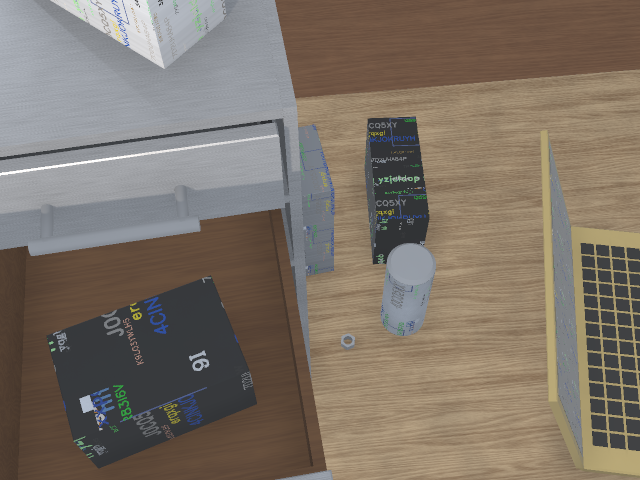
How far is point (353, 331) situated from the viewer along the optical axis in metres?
0.93

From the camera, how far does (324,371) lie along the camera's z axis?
0.90m

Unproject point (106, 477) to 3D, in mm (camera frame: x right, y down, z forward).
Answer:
(-152, 169, 546)

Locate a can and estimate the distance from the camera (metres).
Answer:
[407, 288], 0.820 metres

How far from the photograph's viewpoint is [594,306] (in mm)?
928

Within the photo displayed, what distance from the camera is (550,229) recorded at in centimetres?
77.7

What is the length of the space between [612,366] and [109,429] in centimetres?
61.2

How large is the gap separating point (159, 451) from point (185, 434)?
22 millimetres

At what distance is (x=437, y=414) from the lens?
871mm

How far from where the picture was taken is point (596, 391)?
87.0cm

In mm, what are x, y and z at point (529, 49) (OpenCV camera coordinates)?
(666, -605, 2437)

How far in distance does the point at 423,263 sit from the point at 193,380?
371 mm

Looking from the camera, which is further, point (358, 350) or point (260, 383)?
point (358, 350)

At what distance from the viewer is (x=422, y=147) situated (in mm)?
1079

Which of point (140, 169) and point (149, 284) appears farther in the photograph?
point (149, 284)

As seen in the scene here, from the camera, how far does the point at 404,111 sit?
3.657 ft

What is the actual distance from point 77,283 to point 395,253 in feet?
1.13

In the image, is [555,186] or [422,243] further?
[422,243]
